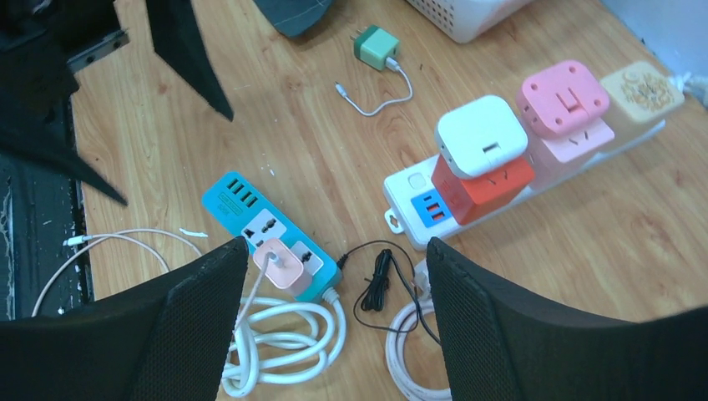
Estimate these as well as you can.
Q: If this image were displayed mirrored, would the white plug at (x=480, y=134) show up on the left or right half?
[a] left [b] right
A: [a]
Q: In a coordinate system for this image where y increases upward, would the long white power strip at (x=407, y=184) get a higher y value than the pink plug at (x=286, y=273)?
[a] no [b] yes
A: [b]
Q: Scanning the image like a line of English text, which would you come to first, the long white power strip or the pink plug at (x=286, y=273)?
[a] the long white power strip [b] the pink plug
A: [b]
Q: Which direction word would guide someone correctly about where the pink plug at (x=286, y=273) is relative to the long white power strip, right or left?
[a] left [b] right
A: [a]
